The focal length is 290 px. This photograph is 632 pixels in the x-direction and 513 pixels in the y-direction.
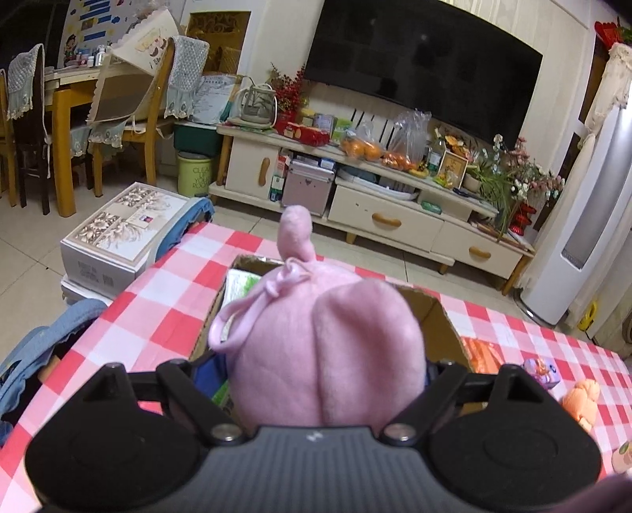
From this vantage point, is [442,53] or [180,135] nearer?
[442,53]

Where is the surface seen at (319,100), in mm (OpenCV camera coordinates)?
(28, -899, 1308)

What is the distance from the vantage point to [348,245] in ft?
4.622

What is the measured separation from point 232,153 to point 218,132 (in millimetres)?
124

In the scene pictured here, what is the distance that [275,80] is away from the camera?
4.097 ft

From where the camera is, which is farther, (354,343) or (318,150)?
(318,150)

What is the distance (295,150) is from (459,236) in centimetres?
85.8

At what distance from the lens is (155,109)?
1.025m

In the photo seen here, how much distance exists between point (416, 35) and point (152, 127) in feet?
4.361

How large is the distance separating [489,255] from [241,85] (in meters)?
1.552

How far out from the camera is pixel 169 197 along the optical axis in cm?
52.4

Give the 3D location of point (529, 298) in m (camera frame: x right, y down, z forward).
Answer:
(1.195, 0.119, 1.313)

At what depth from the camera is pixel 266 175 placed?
1297 millimetres

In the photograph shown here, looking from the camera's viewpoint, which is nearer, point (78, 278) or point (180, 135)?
point (78, 278)

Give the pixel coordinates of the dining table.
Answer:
(63, 85)

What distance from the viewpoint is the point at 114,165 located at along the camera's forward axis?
4.957 ft

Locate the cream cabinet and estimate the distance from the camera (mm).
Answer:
[377,201], 1261 mm

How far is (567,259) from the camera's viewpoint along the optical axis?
1.125 m

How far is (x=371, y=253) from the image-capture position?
1397mm
